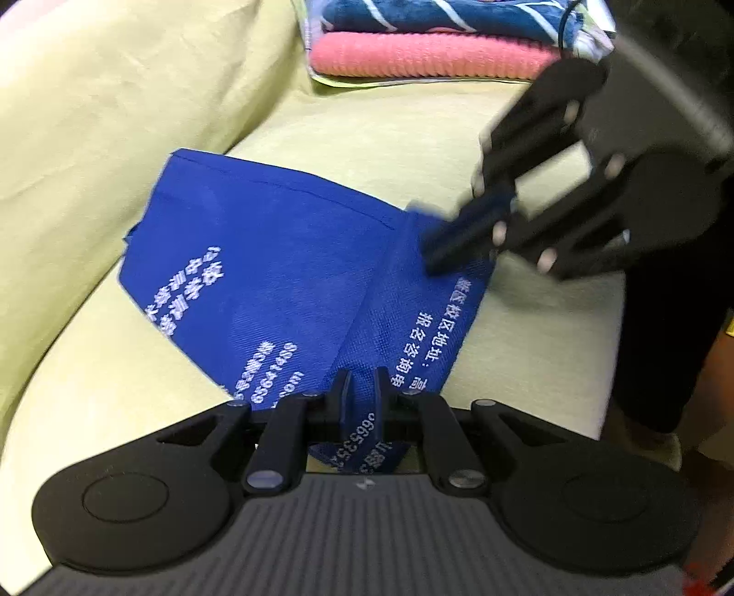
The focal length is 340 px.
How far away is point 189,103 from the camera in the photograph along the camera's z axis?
411 mm

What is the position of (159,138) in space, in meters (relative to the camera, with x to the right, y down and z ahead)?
(-0.313, -0.239, 0.393)

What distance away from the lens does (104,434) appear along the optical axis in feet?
0.607

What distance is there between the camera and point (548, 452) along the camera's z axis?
62 millimetres

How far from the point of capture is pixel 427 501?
53mm

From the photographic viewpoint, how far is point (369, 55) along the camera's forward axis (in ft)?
1.657

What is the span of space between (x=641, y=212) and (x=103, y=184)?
54.3cm

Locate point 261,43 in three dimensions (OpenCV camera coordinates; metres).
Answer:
(-0.200, -0.471, 0.471)

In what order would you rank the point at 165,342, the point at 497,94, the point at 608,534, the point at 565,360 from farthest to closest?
the point at 497,94 > the point at 165,342 > the point at 565,360 > the point at 608,534

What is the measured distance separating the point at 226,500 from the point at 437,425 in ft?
0.179

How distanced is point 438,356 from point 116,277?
40.6cm

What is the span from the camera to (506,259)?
0.183m

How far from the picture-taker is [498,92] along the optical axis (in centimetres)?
39.2

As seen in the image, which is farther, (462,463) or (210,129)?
(210,129)

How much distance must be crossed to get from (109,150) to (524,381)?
53.5cm

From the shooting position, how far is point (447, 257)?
0.499 feet

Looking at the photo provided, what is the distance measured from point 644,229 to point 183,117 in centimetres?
56.5

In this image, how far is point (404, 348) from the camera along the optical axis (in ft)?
0.512

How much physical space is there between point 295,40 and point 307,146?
35.8 centimetres

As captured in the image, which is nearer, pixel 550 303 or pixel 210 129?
pixel 550 303

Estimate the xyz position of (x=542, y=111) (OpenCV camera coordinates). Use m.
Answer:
(0.073, -0.079, 0.114)

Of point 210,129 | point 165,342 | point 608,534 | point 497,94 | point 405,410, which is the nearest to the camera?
point 608,534

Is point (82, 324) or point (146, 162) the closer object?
point (82, 324)
